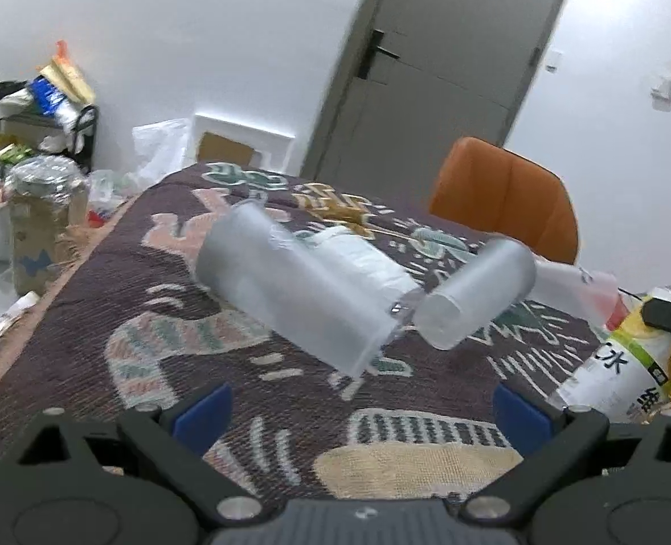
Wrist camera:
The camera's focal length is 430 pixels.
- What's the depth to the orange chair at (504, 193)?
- Around 99.8 centimeters.
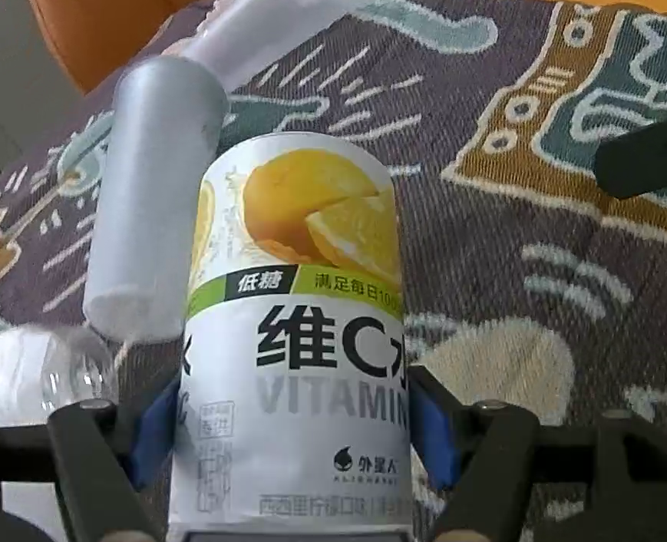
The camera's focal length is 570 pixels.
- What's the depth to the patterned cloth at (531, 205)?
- Around 27.3 centimeters.
